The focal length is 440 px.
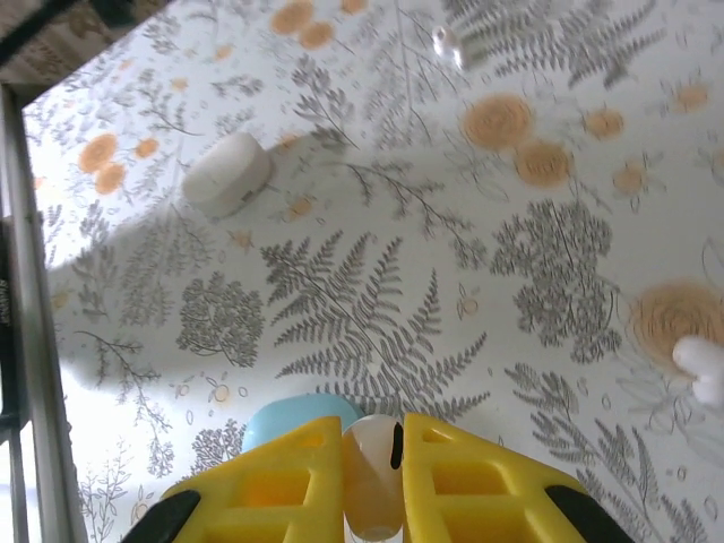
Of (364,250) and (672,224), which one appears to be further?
(364,250)

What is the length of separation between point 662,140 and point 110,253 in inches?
14.12

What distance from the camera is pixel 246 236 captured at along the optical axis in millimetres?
287

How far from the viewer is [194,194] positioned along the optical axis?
0.284 metres

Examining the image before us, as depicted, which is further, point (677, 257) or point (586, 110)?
point (586, 110)

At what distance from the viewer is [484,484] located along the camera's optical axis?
7.2cm

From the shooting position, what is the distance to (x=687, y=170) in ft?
0.708

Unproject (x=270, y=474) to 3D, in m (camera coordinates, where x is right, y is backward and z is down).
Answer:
(-0.015, -0.071, 0.033)

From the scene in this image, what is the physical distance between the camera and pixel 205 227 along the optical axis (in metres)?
0.302

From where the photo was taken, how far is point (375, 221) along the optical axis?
0.856 ft

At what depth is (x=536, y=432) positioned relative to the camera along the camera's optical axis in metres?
0.190

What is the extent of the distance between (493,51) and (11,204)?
42.1 centimetres

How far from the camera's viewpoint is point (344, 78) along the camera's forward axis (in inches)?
12.56

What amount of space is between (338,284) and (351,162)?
0.085 meters

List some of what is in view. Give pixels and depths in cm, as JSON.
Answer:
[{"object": "white earbud", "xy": [375, 454], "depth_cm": 8.3}]

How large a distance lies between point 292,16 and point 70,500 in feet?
1.256

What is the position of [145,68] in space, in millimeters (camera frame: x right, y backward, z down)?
(-207, -411, -191)

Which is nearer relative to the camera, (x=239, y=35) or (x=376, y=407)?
(x=376, y=407)
